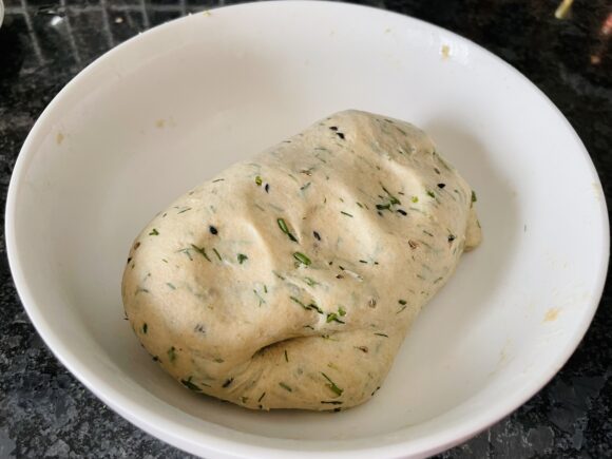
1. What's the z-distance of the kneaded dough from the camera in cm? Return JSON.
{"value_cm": 41.7}
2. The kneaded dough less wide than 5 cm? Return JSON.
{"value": false}
